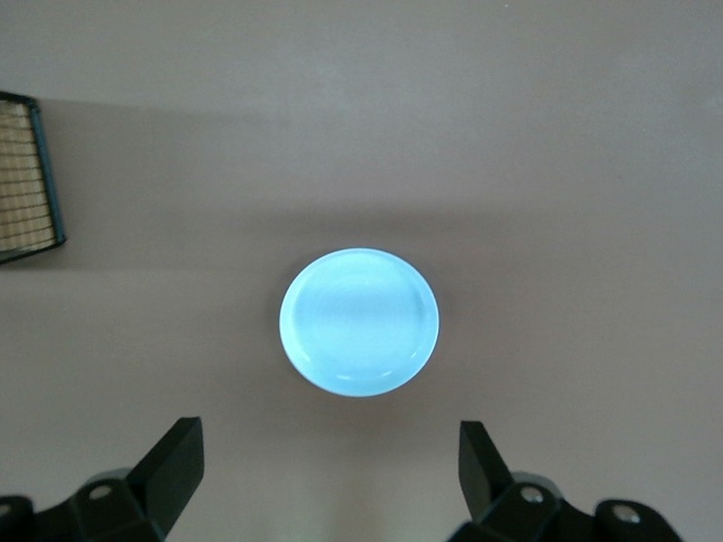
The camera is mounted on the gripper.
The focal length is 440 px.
What is the depth value of the spot at [34, 87]?
Answer:
0.448 m
What is the distance between the camera and the spot at [110, 517]?
Answer:
0.097 m
Distance of the spot at [473, 17] relative to the spot at [110, 517]?
Answer:
0.492 m
I'm wondering how far the spot at [706, 470] is from the spot at [636, 466].
Answer:
0.097 m
is the camera less than 0.8 m away from the spot at [689, 209]
(Y/N)
Answer:
Y
When you look at this photo, can you tell me which of the two, the spot at [377, 230] or the spot at [706, 470], is positioned farther away from the camera that took it?
Answer:
the spot at [706, 470]
